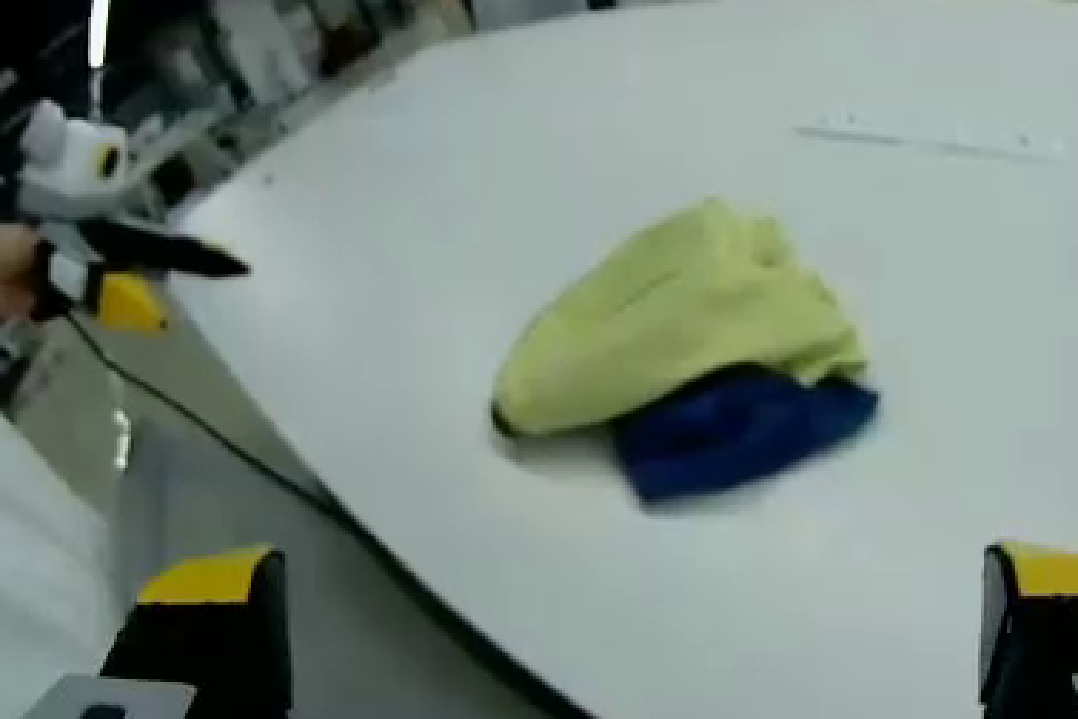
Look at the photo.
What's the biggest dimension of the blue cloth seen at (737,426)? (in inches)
6.1 inches

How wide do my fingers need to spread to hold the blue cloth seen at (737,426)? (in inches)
2.6 inches

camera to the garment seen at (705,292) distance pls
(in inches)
14.4 inches

